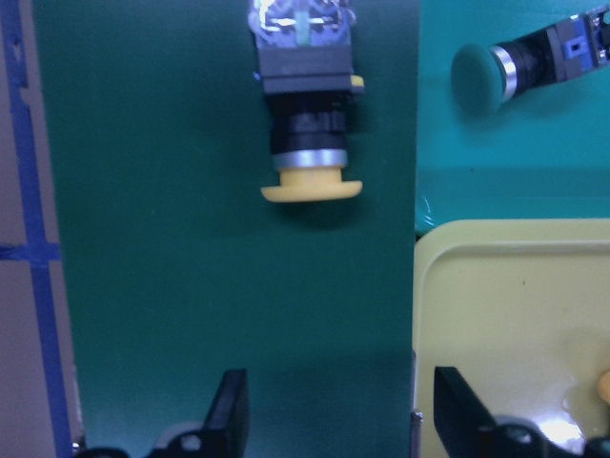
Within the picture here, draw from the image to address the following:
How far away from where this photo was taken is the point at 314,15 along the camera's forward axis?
0.498ft

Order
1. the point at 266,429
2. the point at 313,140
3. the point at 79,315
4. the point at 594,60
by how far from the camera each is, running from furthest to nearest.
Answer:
the point at 594,60 > the point at 266,429 > the point at 79,315 > the point at 313,140

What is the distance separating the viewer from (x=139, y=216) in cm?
17.9

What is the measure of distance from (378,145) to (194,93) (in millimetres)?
77

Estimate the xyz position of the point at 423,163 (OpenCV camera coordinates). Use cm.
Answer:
(6.9, -3.8, 26.1)

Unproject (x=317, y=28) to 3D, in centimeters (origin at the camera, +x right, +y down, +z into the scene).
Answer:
(0.4, -6.9, 15.2)

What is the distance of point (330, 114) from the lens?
0.161 meters

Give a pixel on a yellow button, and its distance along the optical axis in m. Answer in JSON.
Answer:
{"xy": [308, 133], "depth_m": 0.160}

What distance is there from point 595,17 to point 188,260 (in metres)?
0.236

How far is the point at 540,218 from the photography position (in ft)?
0.833

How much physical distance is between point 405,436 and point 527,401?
0.133 m

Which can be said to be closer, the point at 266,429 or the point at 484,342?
the point at 266,429

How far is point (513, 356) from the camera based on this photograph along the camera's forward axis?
29.1 centimetres

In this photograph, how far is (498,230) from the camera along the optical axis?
24.3 centimetres

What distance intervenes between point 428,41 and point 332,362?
18.3cm

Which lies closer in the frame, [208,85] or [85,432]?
[208,85]

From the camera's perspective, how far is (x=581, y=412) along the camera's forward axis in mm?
306

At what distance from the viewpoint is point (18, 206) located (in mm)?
241
